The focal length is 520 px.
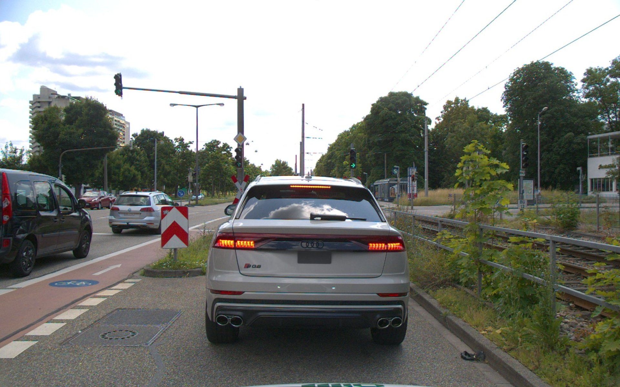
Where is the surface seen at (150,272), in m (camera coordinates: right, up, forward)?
(-2.99, -1.42, 9.46)

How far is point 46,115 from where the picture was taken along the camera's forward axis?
58.8 meters

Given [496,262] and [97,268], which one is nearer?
[496,262]

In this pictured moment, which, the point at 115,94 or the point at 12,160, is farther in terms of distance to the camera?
the point at 12,160

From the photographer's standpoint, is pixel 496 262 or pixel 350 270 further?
pixel 496 262

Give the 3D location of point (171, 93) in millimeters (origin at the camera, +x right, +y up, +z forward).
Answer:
(-6119, 3932, 22176)

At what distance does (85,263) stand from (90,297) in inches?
152

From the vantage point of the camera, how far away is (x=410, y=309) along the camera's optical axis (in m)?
4.52

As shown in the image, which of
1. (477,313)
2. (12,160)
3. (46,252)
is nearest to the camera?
(477,313)

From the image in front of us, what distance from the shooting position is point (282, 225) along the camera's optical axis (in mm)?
4519

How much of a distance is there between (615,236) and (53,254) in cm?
984

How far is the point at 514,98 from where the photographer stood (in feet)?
238

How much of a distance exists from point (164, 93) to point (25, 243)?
14.3 metres

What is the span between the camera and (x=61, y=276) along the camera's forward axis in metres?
9.12

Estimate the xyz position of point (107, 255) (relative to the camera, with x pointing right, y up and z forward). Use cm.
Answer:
(-488, -147, 1224)

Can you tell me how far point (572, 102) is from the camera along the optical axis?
228ft

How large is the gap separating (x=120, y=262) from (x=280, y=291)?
7.75 meters

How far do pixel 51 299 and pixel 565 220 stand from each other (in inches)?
720

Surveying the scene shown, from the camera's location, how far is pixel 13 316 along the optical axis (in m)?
6.22

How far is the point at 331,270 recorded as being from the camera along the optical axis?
4495 millimetres

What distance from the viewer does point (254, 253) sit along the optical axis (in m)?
4.52

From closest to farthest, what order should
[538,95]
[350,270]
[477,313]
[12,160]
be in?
[350,270] < [477,313] < [12,160] < [538,95]

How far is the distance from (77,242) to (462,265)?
8.01 m
